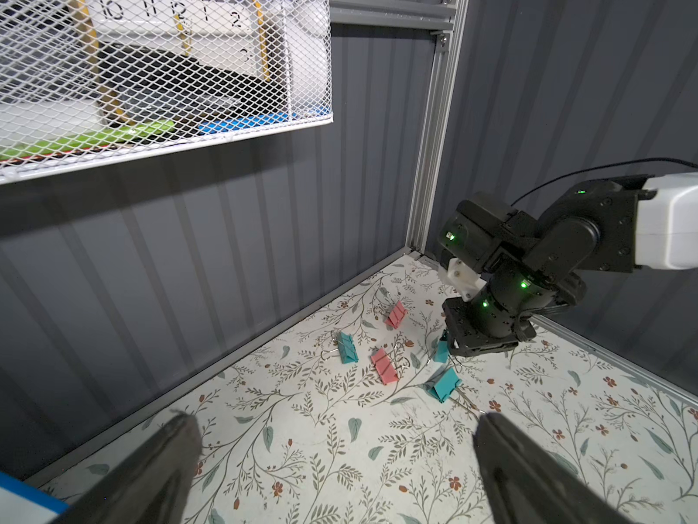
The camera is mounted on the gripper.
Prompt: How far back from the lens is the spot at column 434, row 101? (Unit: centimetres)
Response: 63.1

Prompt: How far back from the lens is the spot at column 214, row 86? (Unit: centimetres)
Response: 23.8

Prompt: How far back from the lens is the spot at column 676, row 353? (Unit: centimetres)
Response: 52.4

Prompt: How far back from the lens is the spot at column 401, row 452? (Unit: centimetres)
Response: 38.6

